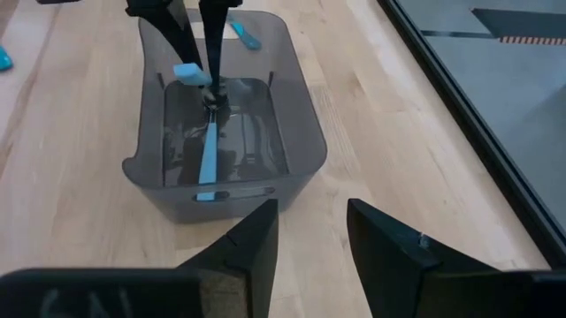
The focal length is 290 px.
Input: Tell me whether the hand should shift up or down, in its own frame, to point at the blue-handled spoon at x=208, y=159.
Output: down
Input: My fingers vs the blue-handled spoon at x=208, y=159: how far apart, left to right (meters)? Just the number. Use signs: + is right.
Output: -0.083
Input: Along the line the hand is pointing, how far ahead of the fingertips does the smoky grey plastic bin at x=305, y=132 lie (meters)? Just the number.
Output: 0.133
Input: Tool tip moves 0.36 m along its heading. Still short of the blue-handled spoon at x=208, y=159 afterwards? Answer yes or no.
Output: No
